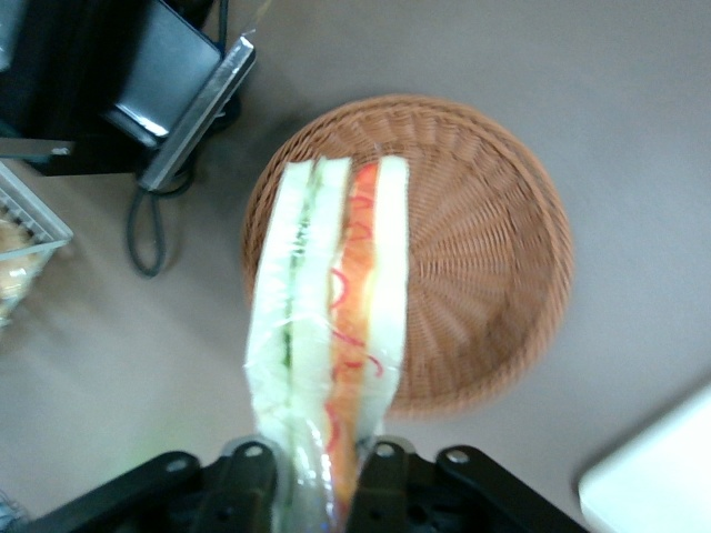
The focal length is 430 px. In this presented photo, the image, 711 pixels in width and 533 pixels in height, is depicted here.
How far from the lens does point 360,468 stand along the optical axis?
0.354 feet

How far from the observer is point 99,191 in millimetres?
478

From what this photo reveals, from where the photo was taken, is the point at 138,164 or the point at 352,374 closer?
the point at 352,374

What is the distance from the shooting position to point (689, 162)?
1.171 ft

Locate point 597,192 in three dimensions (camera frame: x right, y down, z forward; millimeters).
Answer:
(210, -70, 377)

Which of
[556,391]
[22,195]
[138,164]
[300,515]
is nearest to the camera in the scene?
[300,515]

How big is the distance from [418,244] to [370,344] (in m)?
0.29

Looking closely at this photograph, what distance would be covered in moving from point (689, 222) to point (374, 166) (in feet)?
1.12

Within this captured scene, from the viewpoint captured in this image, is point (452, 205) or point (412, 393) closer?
point (452, 205)

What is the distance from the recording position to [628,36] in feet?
1.13

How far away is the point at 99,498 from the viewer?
0.10m

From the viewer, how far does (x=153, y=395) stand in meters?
0.54

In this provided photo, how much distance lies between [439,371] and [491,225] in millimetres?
151

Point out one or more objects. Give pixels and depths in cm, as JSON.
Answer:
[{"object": "sandwich", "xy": [327, 333], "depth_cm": 12.9}, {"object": "basket", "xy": [488, 254], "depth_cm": 40.5}]

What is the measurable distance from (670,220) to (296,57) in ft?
1.20

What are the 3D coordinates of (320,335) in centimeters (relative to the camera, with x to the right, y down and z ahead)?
(-1.1, 1.9, 12.8)

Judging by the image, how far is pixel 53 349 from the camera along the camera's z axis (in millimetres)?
552

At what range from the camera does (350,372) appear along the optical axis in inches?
5.04
